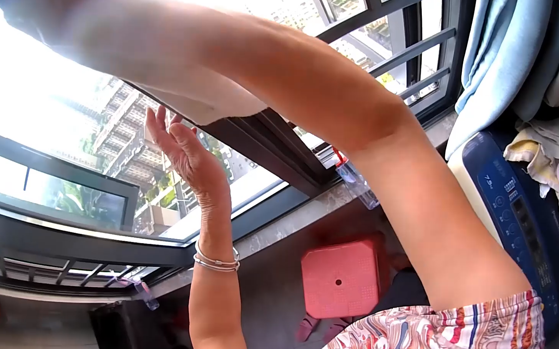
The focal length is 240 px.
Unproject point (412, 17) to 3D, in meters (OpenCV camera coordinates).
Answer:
(0.288, -0.348, 0.371)

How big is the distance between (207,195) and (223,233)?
52mm

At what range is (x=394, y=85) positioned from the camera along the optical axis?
0.645 m

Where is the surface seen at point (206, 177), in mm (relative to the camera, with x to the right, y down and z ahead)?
(-84, 3, 263)

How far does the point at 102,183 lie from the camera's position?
0.911 m

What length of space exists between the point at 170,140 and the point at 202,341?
0.845ft

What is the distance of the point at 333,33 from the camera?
290 mm

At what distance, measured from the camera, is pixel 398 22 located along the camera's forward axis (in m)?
0.399

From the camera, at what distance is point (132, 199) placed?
101.3cm

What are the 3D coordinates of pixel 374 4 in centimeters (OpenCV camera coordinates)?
(13.8, -25.3, 26.2)

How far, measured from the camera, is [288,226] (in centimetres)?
72.8

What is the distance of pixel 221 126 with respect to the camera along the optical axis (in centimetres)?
32.3

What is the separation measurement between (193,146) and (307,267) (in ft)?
2.338

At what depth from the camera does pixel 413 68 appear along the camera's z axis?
0.542m

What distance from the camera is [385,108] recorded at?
0.150 m

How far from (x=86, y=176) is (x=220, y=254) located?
42.13 inches
